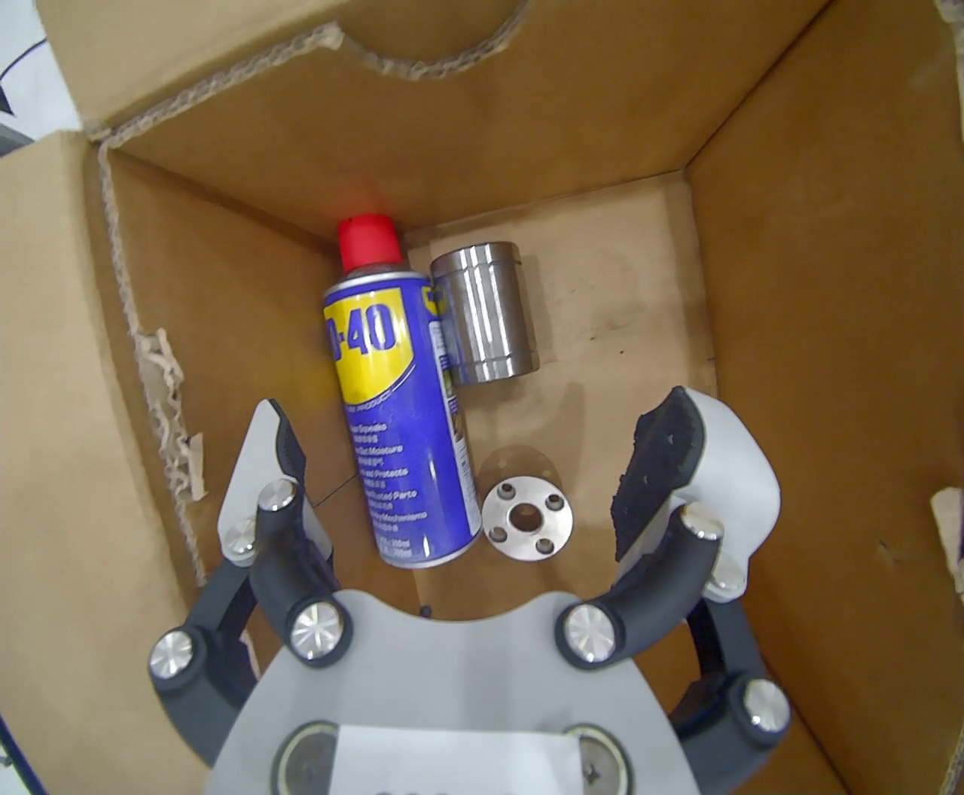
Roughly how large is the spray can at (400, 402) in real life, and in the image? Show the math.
Real span ≈ 19.1 cm
Edge pixels: (359, 216), (437, 564)
Span in pixels = sqrt((437 - 359)^2 + (564 - 216)^2) = 357 px
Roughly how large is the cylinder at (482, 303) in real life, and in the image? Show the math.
Real span ≈ 6.8 cm
Edge pixels: (471, 245), (498, 380)
Span in pixels = sqrt((498 - 471)^2 + (380 - 245)^2) = 138 px
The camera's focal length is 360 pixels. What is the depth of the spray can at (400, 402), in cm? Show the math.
Distance from the camera = focal length * real span / span in pixels = 360 * 19.1 / 357 = 19.3 cm
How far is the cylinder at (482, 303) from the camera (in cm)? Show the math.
Distance from the camera = focal length * real span / span in pixels = 360 * 6.8 / 138 = 17.7 cm
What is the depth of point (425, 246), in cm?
22.5
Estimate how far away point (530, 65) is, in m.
0.10
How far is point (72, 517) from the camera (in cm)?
10.9
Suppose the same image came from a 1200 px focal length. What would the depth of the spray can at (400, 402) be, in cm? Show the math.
Distance from the camera = focal length * real span / span in pixels = 1200 * 19.1 / 357 = 64.2 cm
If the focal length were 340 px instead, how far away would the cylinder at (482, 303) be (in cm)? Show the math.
Distance from the camera = focal length * real span / span in pixels = 340 * 6.8 / 138 = 16.8 cm
